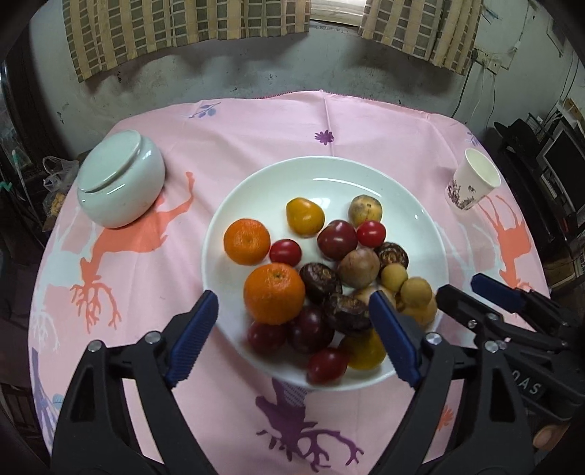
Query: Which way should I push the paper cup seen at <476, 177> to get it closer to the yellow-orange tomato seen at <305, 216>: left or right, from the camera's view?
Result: left
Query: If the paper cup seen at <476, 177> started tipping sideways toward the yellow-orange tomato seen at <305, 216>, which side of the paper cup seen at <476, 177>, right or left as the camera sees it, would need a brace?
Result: left
